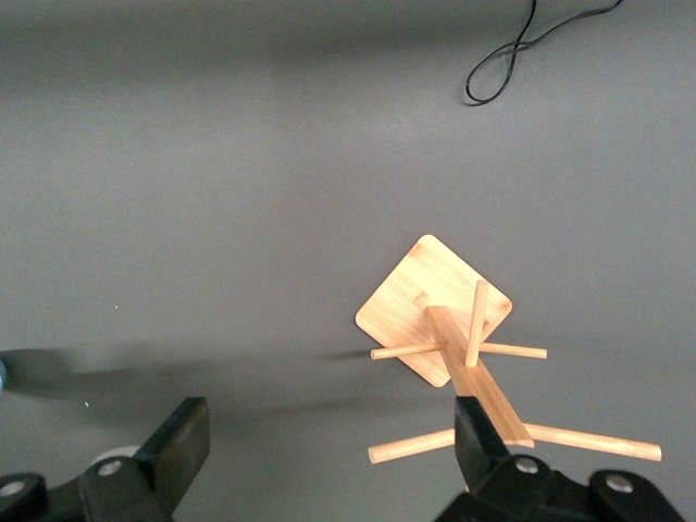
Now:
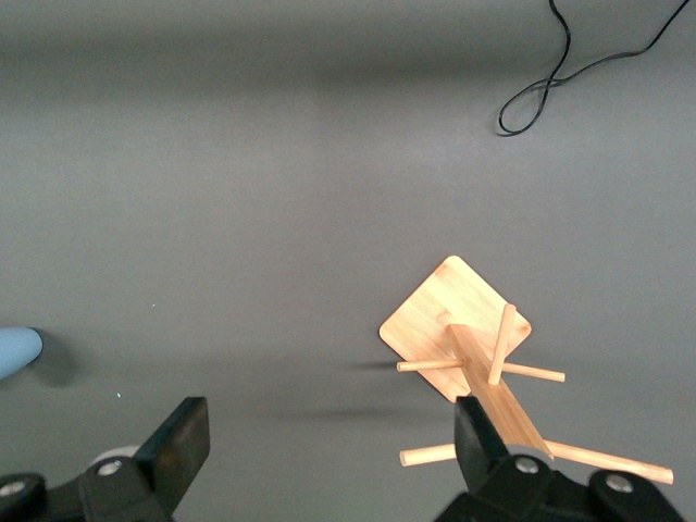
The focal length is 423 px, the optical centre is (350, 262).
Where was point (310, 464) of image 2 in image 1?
[293, 461]
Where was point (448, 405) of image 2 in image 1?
[433, 390]
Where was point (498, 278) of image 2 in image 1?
[475, 256]
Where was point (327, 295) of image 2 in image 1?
[299, 284]
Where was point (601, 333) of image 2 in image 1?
[584, 305]
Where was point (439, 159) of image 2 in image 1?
[407, 134]
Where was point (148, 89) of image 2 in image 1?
[90, 76]
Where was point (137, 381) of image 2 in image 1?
[105, 387]
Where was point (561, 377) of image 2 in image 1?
[543, 354]
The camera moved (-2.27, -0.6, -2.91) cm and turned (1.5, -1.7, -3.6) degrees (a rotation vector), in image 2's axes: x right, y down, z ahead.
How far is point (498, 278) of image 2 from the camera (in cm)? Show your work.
Same point in image 1: (475, 256)
Lens distortion: small
Without the rotation = (475, 256) rotated by (-1.5, 1.7, 3.6) degrees = (489, 275)
Parallax in x = 489 - 498 = -9 px, too small to triangulate
Estimated depth ≈ 60.3 cm
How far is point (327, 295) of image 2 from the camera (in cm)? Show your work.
Same point in image 1: (299, 284)
Lens distortion: small
Without the rotation = (299, 284) rotated by (-1.5, 1.7, 3.6) degrees = (310, 292)
Parallax in x = 310 - 327 = -17 px
Pixels from centre = 310 - 350 = -40 px
Depth = (focal length * move right - pixels from centre * move ahead) / parallax = (423 * (-2.27) - (-40) * (-2.91)) / (-17) = (-960.21 - 116.4) / (-17) = -1076.61 / (-17) = 63.3 cm
